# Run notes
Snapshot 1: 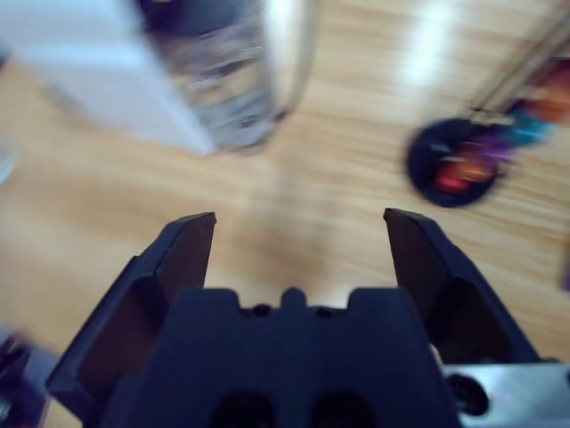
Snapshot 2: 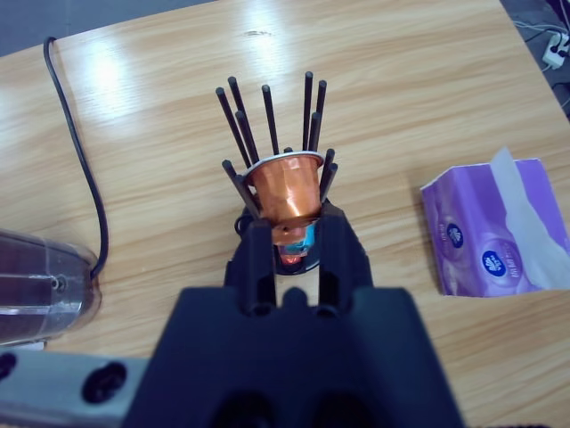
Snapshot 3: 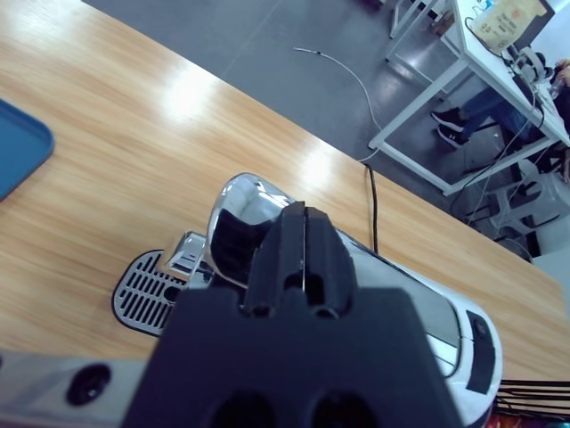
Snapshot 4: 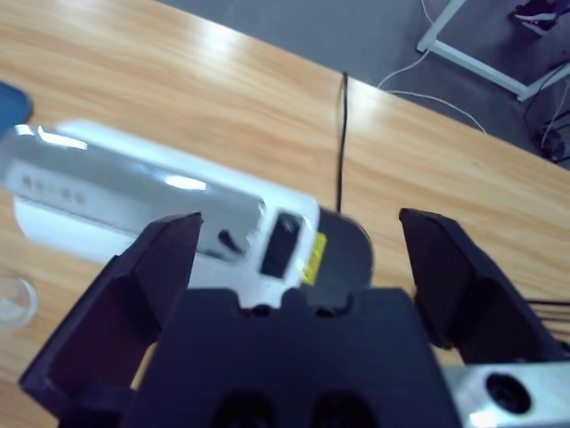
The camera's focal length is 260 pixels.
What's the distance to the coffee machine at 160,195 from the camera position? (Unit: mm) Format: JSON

{"result_mm": 172}

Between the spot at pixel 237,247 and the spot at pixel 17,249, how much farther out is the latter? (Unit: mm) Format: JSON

{"result_mm": 160}

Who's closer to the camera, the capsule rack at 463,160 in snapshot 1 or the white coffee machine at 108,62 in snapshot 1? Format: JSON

{"result": "white coffee machine"}

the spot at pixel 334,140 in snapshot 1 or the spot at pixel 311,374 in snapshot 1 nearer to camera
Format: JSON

{"result": "spot at pixel 311,374 in snapshot 1"}

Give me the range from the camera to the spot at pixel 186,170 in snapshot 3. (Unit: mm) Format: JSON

{"result_mm": 359}

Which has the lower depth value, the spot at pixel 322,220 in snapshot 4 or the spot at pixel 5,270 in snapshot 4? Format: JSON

{"result": "spot at pixel 322,220 in snapshot 4"}

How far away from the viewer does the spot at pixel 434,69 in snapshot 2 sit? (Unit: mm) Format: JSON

{"result_mm": 352}

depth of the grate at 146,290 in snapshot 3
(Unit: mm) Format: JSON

{"result_mm": 275}

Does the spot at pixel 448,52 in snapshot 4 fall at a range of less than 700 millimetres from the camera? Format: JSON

{"result": false}

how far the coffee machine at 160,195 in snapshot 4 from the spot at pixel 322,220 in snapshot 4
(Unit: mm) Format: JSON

{"result_mm": 134}

